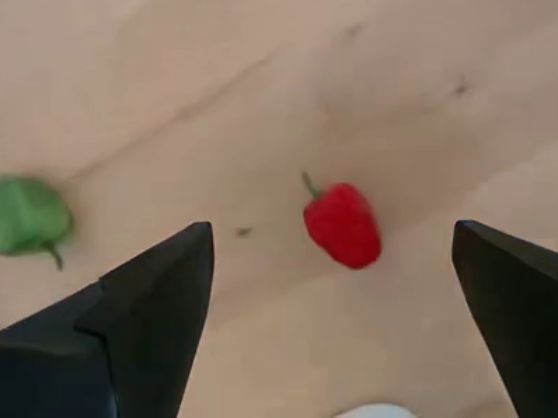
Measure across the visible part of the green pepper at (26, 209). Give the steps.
True size ~ 3.3 cm
Edges: (15, 255), (34, 179)
Apparent size = sqrt((34 - 15)**2 + (255 - 179)**2) = 78 px
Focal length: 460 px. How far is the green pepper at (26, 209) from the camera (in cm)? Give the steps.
Depth = focal length * true size / apparent size = 460 * 3.3 / 78 = 19.5 cm
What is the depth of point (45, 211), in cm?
19.4
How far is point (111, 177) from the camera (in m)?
0.20
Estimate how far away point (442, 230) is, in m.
0.20
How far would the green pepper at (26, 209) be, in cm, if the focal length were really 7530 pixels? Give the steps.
Depth = focal length * true size / apparent size = 7530 * 3.3 / 78 = 318.6 cm
